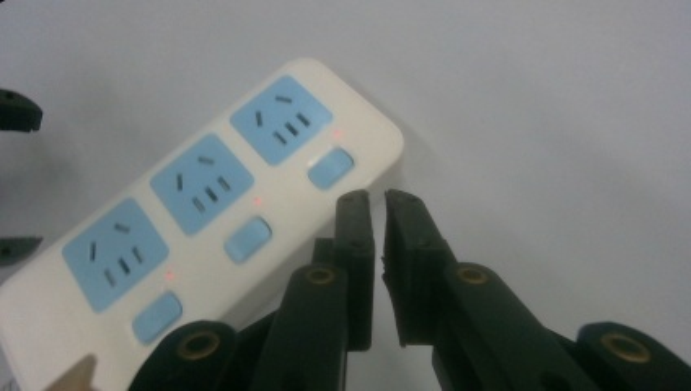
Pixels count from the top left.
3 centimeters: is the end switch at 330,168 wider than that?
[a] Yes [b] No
[b]
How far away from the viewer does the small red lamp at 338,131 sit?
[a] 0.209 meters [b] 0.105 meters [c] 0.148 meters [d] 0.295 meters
[c]
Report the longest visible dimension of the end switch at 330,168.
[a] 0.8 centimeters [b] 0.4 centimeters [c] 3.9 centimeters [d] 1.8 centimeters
[d]
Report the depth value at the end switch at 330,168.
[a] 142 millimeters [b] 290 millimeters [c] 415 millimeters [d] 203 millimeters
[a]
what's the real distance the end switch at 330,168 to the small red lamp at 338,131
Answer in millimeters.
17 millimeters
